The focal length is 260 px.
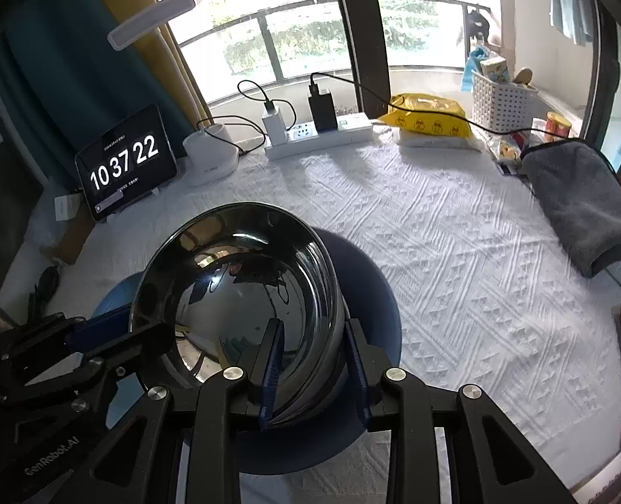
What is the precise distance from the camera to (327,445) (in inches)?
3.84

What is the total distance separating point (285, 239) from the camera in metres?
0.143

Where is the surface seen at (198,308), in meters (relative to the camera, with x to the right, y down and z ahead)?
(-0.072, 0.036, 0.151)

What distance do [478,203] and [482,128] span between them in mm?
194

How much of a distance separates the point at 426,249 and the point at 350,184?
0.457 ft

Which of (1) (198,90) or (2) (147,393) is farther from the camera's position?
(1) (198,90)

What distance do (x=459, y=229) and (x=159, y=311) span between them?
28.6 centimetres

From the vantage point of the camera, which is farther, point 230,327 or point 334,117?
point 334,117

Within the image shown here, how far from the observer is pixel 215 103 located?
168.2 centimetres

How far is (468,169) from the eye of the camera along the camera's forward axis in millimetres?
302

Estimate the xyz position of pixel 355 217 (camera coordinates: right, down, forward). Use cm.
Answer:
(5.2, -4.0, 29.2)

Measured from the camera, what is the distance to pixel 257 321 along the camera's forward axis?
0.468 feet

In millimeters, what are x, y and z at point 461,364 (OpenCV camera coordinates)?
(121, 90, 166)

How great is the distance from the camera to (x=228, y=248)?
0.156 metres

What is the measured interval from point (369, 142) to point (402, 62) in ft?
5.770

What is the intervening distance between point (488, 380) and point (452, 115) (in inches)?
13.66

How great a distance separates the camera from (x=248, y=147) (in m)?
0.460

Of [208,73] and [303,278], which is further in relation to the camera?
[208,73]

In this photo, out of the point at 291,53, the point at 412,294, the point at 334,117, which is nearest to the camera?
the point at 412,294

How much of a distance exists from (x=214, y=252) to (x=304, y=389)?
102mm

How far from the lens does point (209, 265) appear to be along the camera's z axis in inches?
6.16

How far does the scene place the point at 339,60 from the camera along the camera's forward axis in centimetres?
149.2

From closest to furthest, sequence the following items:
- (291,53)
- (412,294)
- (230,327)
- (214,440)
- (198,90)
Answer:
(214,440), (230,327), (412,294), (198,90), (291,53)
